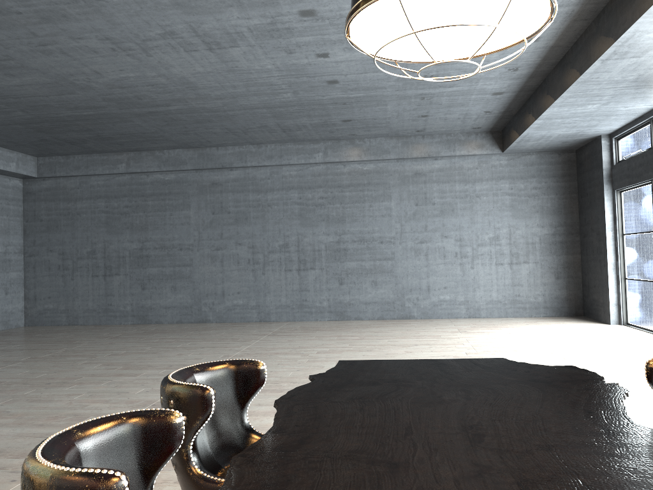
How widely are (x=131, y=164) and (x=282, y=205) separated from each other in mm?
3972

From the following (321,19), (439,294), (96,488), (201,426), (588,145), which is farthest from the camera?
(439,294)

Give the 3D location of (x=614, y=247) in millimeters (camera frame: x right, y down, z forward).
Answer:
(5760, 172, 11312)

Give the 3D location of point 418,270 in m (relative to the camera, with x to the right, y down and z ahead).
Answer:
(2.17, 0.73, 13.40)

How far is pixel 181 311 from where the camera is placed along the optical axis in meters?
14.1

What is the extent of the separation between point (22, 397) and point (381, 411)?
5.95 metres

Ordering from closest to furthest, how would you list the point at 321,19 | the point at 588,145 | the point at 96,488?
the point at 96,488 < the point at 321,19 < the point at 588,145

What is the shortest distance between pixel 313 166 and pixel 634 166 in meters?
6.90

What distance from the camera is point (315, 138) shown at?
13.3m

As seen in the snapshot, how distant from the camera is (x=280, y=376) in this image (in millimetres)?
7240

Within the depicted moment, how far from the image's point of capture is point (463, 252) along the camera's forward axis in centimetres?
1328

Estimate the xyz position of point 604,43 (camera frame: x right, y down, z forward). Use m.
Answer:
(3.28, -2.30, 6.66)

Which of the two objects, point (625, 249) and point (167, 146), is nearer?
point (625, 249)

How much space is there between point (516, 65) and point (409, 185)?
516 cm

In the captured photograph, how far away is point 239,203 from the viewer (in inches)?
551

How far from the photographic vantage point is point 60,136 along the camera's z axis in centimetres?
1228

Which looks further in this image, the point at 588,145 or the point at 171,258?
the point at 171,258

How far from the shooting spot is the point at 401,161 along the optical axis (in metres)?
13.5

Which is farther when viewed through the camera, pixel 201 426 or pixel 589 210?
pixel 589 210

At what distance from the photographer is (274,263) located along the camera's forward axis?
1384 cm

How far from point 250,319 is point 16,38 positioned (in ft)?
27.6

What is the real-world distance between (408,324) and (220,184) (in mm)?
5738

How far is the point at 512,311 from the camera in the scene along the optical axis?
516 inches
